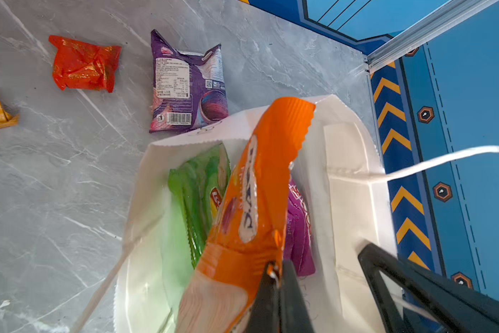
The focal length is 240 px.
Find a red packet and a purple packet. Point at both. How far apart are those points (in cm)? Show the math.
Red packet: at (84, 67), depth ≈ 32.6 cm
Purple packet: at (189, 87), depth ≈ 38.1 cm
Offset across the image ≈ 12.2 cm
Depth offset = 38.1 - 32.6 = 5.5 cm
Total distance = √(offset across the image² + depth offset²) = √(12.2² + 5.5²) = 13.4 cm
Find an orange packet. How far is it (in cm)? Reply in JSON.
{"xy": [246, 240], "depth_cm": 9.2}
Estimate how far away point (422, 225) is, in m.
0.65
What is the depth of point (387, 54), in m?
0.76
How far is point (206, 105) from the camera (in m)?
0.40
